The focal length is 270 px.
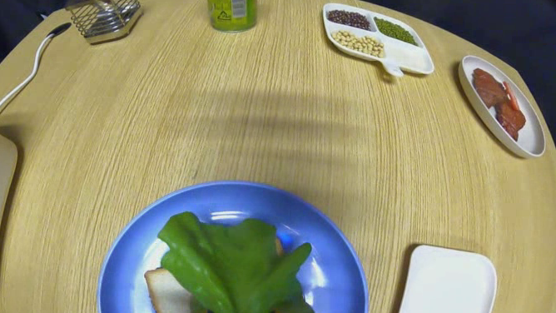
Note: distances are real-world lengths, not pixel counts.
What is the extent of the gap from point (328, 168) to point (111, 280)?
0.218 meters

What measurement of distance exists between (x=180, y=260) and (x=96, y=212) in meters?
0.128

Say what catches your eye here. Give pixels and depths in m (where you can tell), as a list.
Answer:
- wire basket [105,11]
- blue plate [124,296]: 0.163 m
- white tray [442,307]: 0.196 m
- leafy greens [236,270]: 0.143 m
- white cord [29,81]

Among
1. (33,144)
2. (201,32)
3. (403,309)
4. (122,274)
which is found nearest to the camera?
(122,274)

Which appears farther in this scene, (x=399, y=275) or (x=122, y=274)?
(x=399, y=275)

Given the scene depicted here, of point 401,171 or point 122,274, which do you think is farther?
point 401,171

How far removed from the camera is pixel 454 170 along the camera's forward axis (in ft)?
0.894

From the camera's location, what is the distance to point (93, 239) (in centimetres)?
19.5

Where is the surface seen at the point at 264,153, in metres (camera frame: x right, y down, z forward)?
(-0.012, -0.003, 0.252)

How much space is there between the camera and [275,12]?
0.384 meters

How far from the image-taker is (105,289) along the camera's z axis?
153mm

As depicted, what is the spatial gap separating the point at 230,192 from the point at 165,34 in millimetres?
297

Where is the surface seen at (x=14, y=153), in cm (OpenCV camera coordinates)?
(-29.9, -2.6, 20.7)

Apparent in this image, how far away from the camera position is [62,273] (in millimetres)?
174

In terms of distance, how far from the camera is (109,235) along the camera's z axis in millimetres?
199

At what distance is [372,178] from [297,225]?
0.322 feet

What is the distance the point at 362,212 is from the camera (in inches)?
9.27

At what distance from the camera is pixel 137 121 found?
258 mm
